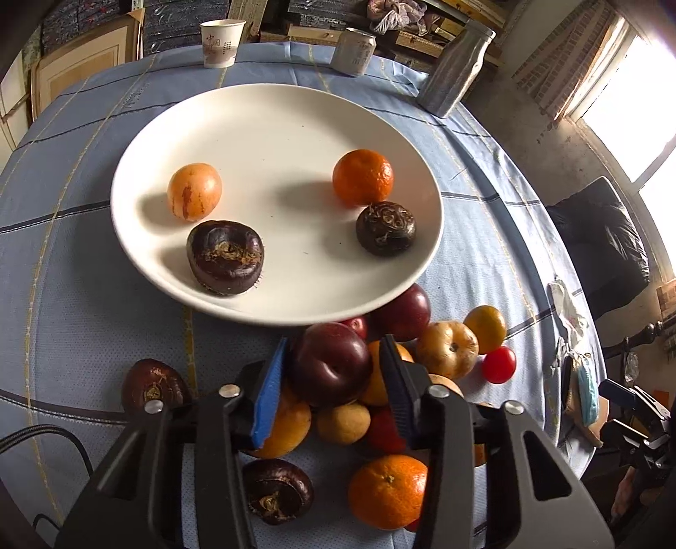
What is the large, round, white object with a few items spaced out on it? It is a plate.
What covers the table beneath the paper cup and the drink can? A blue tablecloth
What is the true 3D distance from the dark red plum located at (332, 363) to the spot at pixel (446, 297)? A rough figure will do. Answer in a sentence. I get 0.14 meters.
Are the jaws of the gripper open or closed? The gripper's jaws are open.
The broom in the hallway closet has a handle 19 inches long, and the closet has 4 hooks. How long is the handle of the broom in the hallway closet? The broom's handle is 19 inches long.
